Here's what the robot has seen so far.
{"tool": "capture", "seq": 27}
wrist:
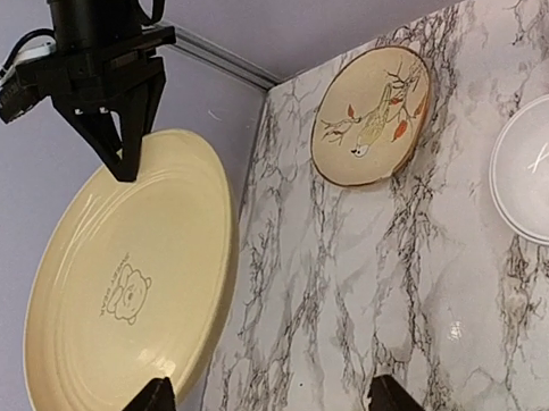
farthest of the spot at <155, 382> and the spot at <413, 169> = spot at <413, 169>
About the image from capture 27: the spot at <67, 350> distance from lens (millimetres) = 218
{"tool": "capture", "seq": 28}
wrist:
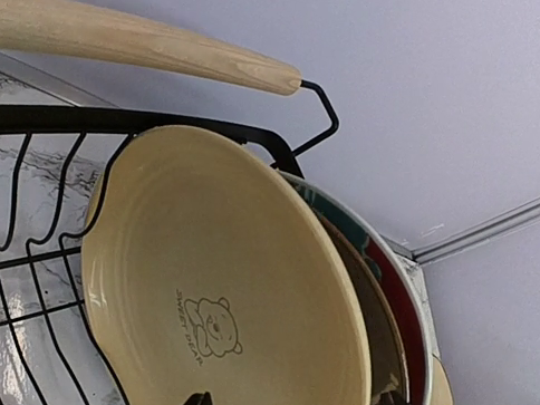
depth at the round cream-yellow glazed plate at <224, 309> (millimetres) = 176
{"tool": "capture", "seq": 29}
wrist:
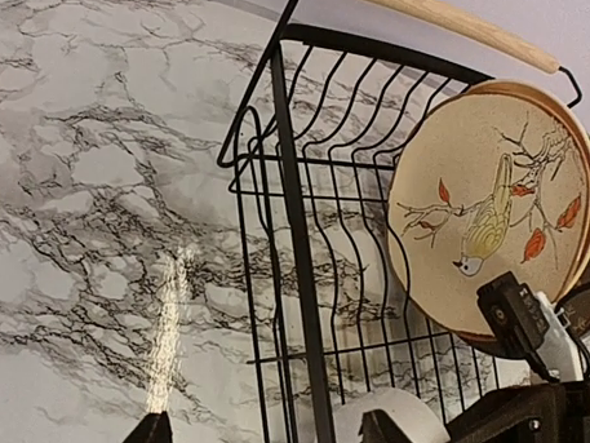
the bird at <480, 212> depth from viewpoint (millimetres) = 322
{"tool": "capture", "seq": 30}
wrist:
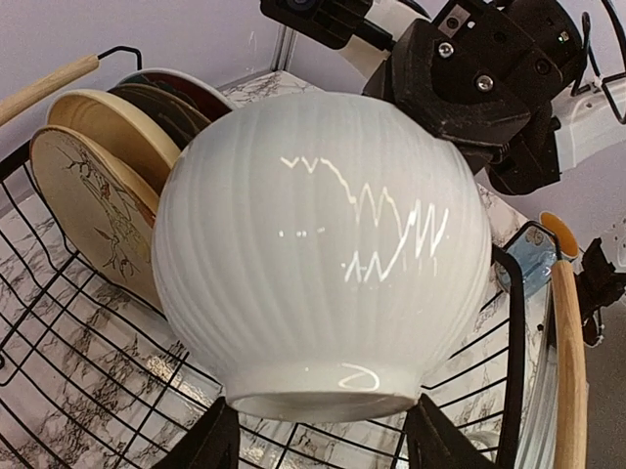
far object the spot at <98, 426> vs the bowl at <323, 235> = spot at <98, 426>
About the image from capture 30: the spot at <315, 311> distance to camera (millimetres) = 71
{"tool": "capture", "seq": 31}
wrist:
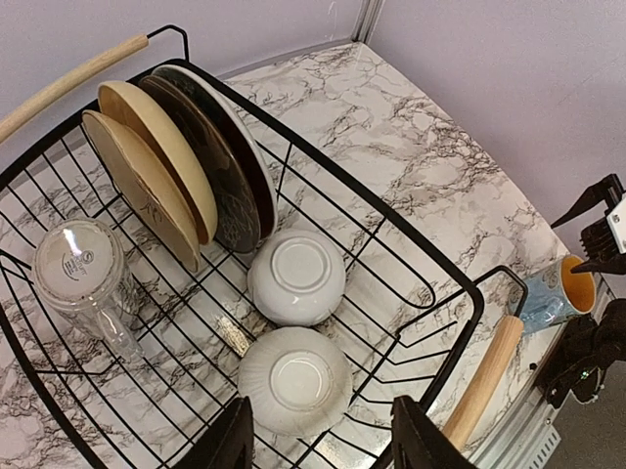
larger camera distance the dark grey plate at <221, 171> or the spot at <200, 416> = spot at <200, 416>
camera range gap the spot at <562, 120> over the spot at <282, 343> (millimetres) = 151
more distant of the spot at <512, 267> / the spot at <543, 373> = spot at <512, 267>
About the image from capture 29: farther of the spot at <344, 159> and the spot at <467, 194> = spot at <344, 159>
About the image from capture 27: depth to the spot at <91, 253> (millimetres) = 253
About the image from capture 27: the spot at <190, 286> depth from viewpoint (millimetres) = 182
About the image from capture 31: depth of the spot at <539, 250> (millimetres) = 498
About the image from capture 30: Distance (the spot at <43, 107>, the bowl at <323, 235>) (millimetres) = 474
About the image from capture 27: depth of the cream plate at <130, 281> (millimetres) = 218
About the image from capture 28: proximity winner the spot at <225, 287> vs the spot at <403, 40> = spot at <225, 287>
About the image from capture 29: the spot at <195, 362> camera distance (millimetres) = 307
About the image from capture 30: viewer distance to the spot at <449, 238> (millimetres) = 80
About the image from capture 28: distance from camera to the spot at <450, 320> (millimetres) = 735
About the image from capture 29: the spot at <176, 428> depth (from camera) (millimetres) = 282
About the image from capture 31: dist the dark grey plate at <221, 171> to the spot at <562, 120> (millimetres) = 562
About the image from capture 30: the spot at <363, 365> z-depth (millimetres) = 72
